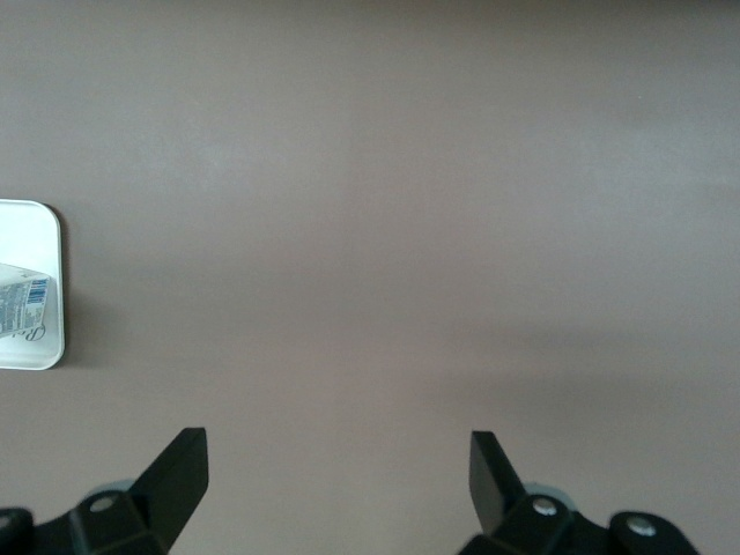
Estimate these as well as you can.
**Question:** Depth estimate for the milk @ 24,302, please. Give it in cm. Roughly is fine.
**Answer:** Roughly 54 cm.

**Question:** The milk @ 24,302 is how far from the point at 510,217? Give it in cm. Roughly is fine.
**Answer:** Approximately 61 cm.

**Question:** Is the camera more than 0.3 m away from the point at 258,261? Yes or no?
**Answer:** yes

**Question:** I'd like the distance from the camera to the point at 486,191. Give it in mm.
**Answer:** That's 560 mm.

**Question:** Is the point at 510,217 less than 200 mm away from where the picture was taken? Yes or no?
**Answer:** no

